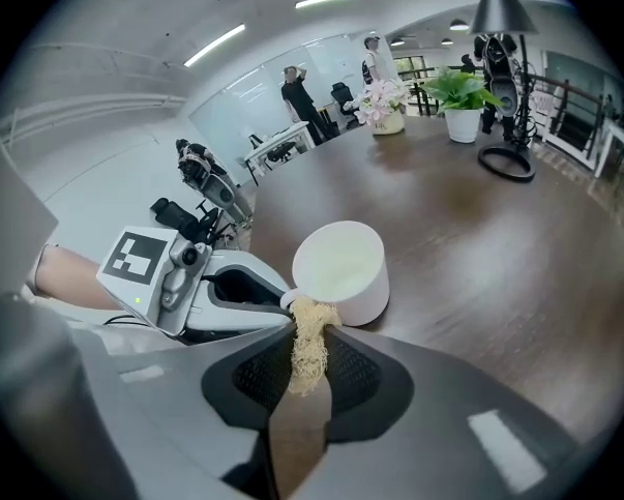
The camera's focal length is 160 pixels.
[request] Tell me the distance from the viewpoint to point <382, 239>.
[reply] 8.9in
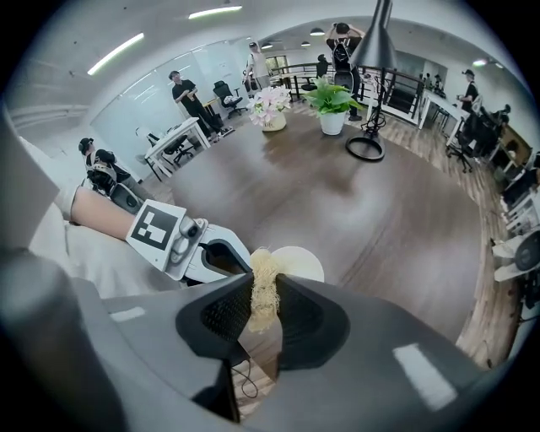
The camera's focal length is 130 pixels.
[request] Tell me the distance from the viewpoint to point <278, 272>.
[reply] 3.9in
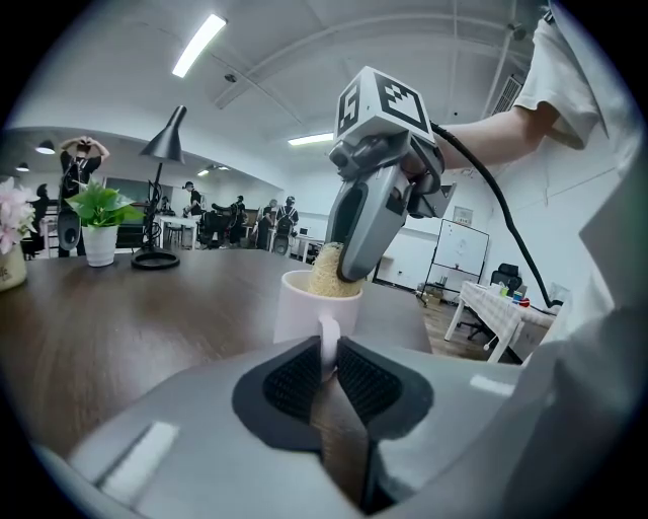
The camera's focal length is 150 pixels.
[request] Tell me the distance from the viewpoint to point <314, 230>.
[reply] 165.2in
